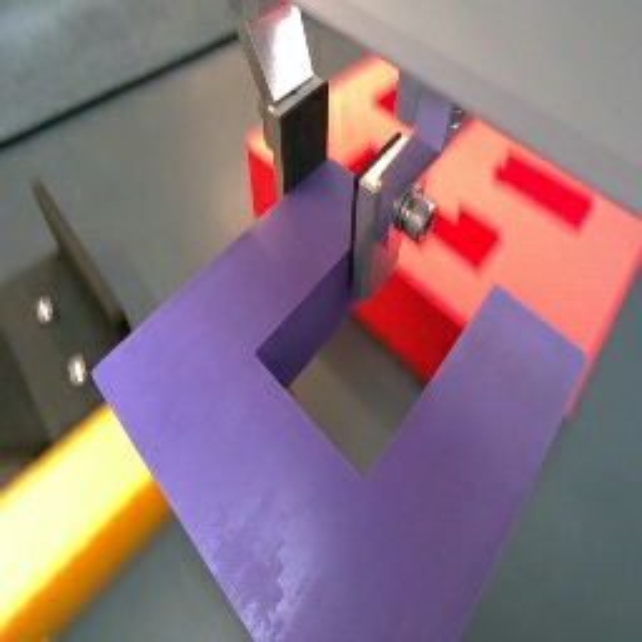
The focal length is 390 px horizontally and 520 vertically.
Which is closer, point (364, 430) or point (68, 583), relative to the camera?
point (68, 583)

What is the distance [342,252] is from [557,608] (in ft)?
0.556

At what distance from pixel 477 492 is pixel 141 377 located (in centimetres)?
9.7

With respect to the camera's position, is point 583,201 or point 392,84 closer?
point 583,201

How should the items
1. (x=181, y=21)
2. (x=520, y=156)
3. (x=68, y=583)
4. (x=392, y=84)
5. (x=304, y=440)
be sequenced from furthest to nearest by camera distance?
(x=181, y=21) → (x=392, y=84) → (x=520, y=156) → (x=68, y=583) → (x=304, y=440)

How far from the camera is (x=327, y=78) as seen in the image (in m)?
0.442

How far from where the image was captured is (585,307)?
0.207 m

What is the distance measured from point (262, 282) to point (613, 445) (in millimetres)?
225

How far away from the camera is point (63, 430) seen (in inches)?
8.63

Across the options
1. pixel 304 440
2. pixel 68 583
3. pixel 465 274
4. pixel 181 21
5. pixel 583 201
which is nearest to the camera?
pixel 304 440

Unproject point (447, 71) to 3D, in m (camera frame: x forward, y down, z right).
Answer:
(0.068, -0.033, 0.023)

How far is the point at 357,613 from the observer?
0.281 feet

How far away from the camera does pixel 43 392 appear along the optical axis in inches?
9.08

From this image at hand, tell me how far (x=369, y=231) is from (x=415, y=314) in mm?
108

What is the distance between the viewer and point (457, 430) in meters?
0.108

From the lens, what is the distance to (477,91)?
0.066 metres

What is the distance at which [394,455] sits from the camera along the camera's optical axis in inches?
4.12

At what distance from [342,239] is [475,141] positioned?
0.213m

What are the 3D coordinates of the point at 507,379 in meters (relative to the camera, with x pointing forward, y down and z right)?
(0.117, 0.013, 0.058)

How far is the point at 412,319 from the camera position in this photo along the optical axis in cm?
22.9

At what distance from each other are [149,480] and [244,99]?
333 mm

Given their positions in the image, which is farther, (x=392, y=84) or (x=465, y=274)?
(x=392, y=84)

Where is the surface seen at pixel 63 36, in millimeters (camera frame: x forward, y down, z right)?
(387, -213, -250)
